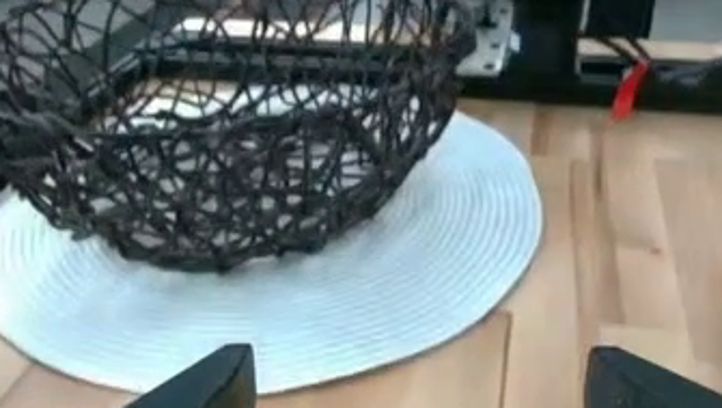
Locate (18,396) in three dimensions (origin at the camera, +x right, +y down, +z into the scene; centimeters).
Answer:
(-16.3, 9.1, 32.4)

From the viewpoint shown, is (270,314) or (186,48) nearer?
(270,314)

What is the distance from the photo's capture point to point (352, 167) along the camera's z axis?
400 millimetres

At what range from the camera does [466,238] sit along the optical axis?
420mm

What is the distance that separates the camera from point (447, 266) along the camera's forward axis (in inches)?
15.62

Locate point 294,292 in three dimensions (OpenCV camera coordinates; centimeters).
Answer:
(-3.7, 4.9, 38.0)

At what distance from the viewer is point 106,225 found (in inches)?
14.57

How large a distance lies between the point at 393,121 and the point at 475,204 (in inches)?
4.48

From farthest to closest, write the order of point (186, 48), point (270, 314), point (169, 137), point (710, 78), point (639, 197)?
point (186, 48), point (710, 78), point (639, 197), point (270, 314), point (169, 137)

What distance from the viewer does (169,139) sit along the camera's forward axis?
0.31m

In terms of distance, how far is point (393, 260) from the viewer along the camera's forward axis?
40.4cm

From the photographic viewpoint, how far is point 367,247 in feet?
1.36

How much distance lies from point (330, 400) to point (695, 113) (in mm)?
407

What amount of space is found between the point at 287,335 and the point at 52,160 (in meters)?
0.14

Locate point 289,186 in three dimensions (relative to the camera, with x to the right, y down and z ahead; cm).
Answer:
(-3.7, -0.8, 36.1)

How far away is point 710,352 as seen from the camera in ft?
1.10

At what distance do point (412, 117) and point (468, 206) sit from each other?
85mm

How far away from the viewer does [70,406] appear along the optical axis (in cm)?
31.8

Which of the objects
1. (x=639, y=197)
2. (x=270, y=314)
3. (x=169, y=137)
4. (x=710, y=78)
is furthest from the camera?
(x=710, y=78)

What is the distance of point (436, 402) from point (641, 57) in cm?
40.0

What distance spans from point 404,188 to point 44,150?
0.23m

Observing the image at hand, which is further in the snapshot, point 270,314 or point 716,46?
point 716,46

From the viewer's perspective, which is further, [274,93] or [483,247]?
[274,93]
